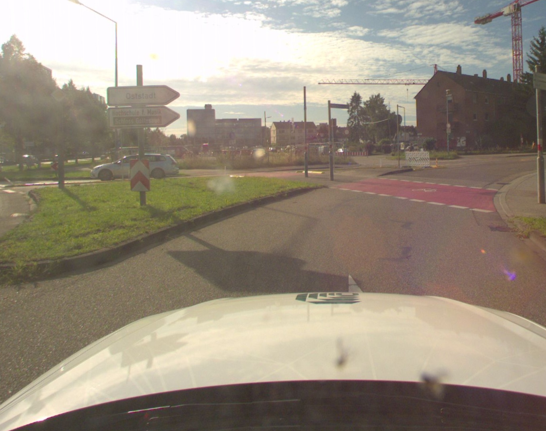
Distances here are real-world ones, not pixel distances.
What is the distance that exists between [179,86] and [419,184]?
9.64m

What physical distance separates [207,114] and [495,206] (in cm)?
754

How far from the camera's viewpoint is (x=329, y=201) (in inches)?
427

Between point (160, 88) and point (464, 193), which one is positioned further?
point (464, 193)

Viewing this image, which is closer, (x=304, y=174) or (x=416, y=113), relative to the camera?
(x=304, y=174)

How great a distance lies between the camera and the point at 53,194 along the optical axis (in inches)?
541

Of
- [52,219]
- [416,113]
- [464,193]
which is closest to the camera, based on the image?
[52,219]

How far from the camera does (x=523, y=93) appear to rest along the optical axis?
201ft

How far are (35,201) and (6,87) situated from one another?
128 feet

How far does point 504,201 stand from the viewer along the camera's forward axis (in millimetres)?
9825

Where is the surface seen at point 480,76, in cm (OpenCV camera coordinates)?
(3646, -2367, 6076)

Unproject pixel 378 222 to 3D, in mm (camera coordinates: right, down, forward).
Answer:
(2155, 132, 7677)

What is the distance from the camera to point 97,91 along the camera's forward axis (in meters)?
9.07

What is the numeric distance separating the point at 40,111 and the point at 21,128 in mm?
2515

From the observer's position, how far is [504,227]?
22.4 feet

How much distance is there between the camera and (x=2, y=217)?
34.6 ft

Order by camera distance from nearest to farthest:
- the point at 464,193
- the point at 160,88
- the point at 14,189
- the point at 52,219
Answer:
1. the point at 52,219
2. the point at 160,88
3. the point at 464,193
4. the point at 14,189

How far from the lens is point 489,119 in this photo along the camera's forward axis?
2216 inches

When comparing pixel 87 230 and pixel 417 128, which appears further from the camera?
pixel 417 128

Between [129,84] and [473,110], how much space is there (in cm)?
5693

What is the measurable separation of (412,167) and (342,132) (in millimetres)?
11767

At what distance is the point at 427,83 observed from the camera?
190 feet

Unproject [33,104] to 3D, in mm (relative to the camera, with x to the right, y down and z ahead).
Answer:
(-25811, -12296, 44390)
